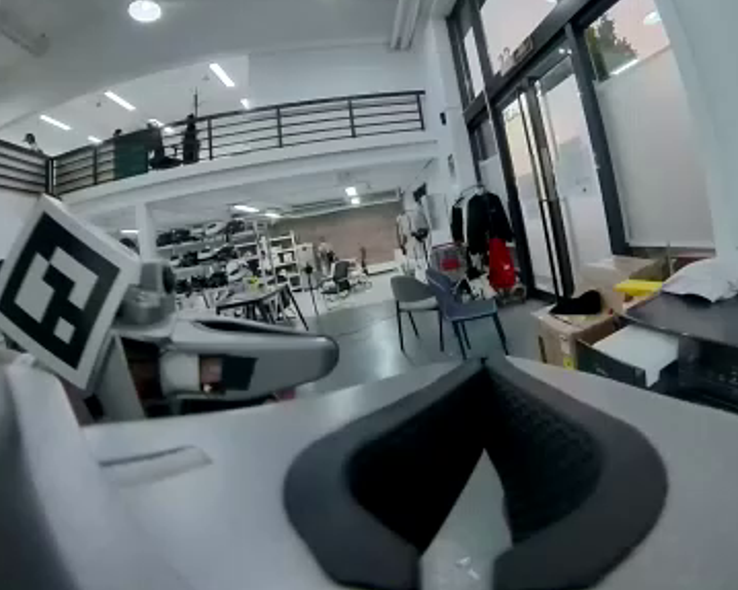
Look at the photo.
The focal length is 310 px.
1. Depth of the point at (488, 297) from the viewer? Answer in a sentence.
It's about 355 cm away.
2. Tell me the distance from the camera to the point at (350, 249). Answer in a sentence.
The camera is 627 cm from the point at (350, 249).
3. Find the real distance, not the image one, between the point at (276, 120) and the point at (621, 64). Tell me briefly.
roughly 494 cm
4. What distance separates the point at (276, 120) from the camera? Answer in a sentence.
The point at (276, 120) sits about 468 cm away.
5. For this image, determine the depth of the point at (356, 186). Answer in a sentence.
I'd say 573 cm.
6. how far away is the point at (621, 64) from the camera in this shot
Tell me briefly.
About 114 cm from the camera.
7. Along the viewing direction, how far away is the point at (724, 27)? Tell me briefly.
Estimated at 34 cm.
